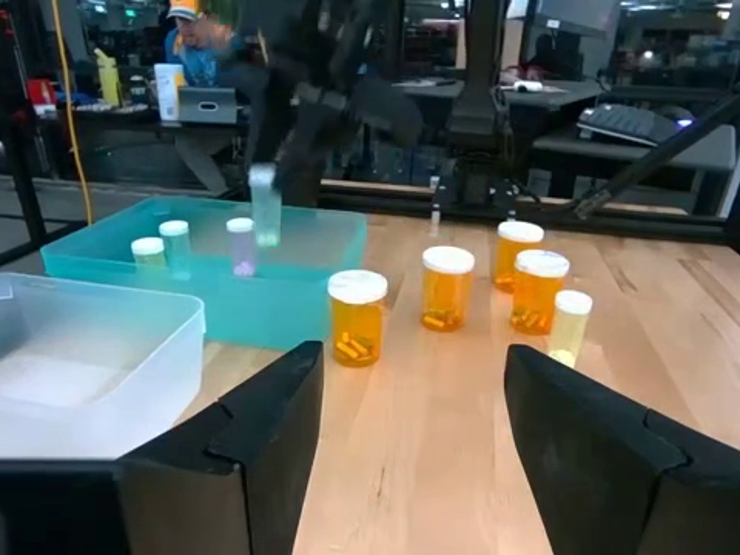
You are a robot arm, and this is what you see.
The teal bin at (269, 307) sits 29.3 centimeters from the gripper's fingertips.
